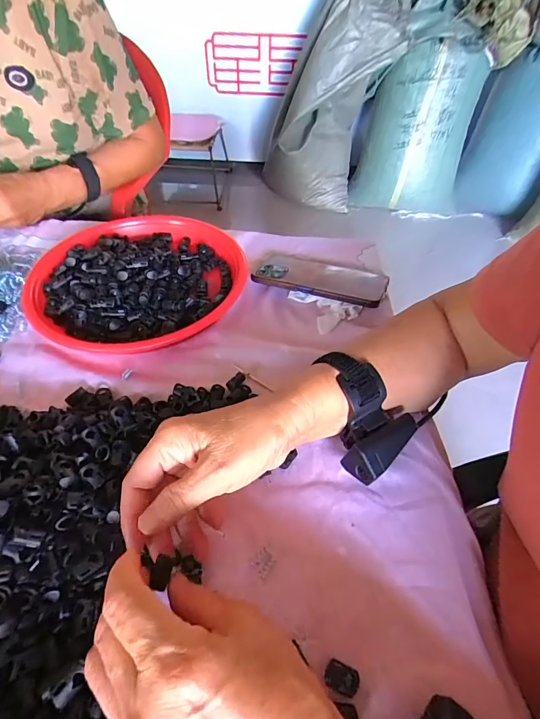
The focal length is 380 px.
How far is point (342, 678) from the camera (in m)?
0.23
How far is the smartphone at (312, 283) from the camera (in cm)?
48.0
